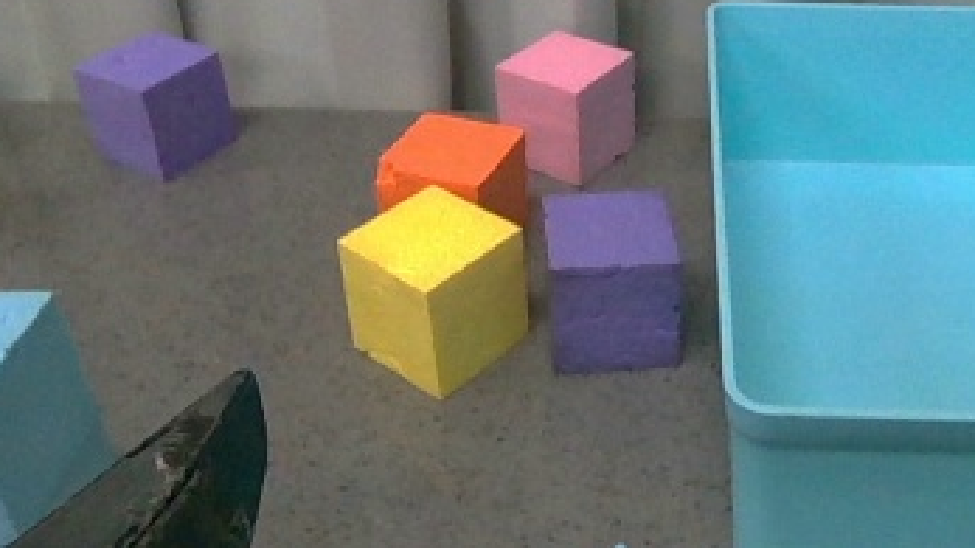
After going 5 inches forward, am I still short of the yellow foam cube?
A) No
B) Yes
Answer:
B
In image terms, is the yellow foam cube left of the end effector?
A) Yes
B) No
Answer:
A
